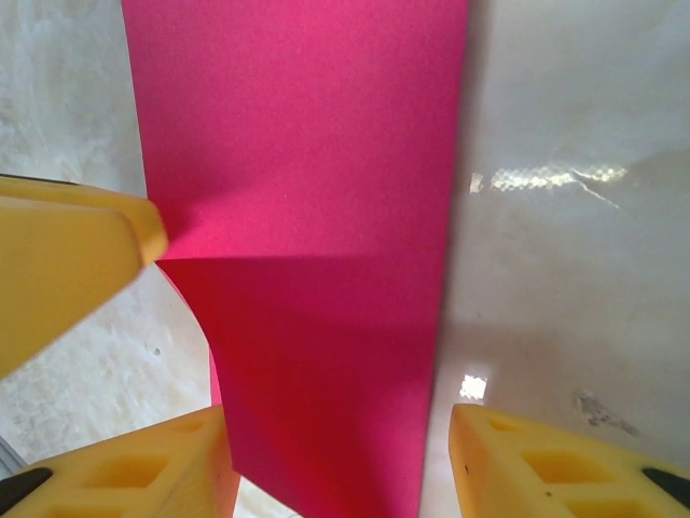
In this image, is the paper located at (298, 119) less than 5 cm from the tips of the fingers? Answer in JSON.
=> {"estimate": false}
